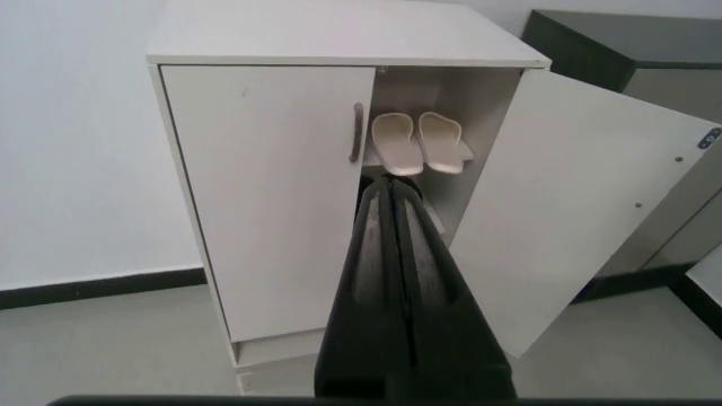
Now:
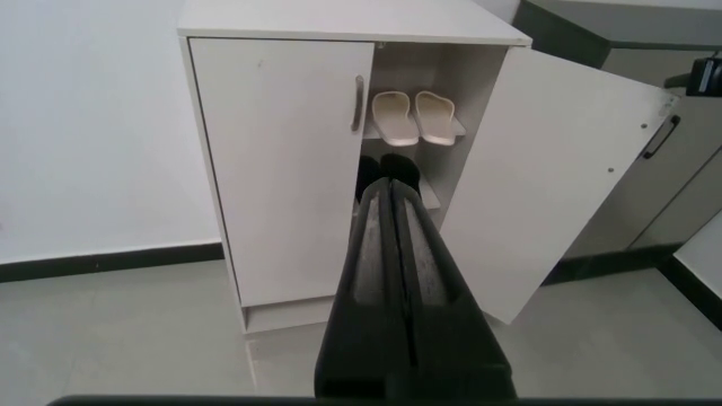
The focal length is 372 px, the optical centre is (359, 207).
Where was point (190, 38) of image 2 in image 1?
[161, 66]
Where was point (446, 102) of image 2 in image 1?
[452, 123]
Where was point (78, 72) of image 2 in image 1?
[48, 93]
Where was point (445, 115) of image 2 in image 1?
[451, 138]
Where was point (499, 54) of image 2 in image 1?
[513, 76]
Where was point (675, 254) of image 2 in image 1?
[687, 273]
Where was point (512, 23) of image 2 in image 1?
[524, 37]
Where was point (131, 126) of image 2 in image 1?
[109, 149]
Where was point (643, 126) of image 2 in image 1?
[678, 160]
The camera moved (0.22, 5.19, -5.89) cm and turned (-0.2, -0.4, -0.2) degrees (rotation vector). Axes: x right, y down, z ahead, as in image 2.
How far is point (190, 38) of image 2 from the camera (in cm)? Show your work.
Match in image 1: (161, 66)
Lens distortion: small
Without the rotation = (161, 66) rotated by (0.2, 0.4, 0.2) degrees = (165, 64)
Parallax in y = 64 − 38 = 26 px
Pixels from centre = 64 − 207 = -143 px
Depth = (focal length × move down − pixels from centre × move ahead) ÷ parallax = (372 × 5.19 − (-143) × (-5.89)) ÷ 26 = (1930.68 − 842.27) ÷ 26 = 1088.41 ÷ 26 = 41.9 cm
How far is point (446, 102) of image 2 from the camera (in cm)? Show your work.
Match in image 1: (452, 123)
Lens distortion: small
Without the rotation = (452, 123) rotated by (0.2, 0.4, 0.2) degrees = (455, 122)
Parallax in y = 122 − 102 = 20 px
Pixels from centre = 122 − 207 = -85 px
Depth = (focal length × move down − pixels from centre × move ahead) ÷ parallax = (372 × 5.19 − (-85) × (-5.89)) ÷ 20 = (1930.68 − 500.65) ÷ 20 = 1430.03 ÷ 20 = 71.5 cm
